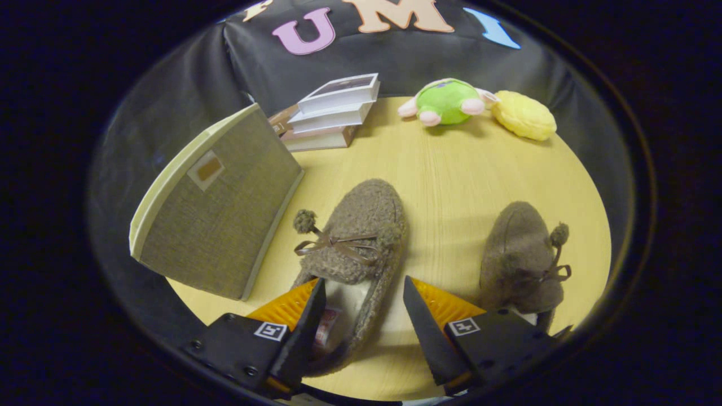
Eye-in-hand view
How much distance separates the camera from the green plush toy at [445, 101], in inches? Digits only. 10.4
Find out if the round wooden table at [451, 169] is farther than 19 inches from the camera No
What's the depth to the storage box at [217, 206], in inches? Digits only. 6.4
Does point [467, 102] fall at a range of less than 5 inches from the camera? No
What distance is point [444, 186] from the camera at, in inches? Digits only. 9.6
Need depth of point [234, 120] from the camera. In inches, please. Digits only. 6.3
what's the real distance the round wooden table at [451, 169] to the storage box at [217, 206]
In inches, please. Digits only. 12.8
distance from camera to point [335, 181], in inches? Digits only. 11.9
